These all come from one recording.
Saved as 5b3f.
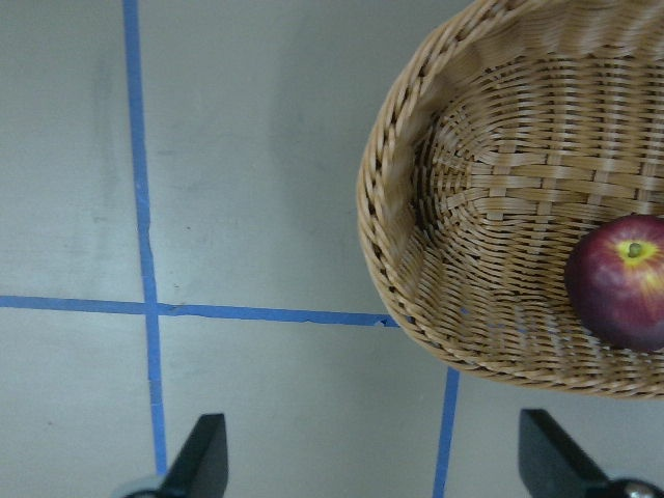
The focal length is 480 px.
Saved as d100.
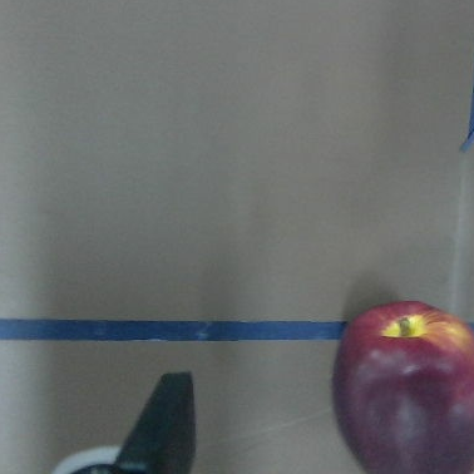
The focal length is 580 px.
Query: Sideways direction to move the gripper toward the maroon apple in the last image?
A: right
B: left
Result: A
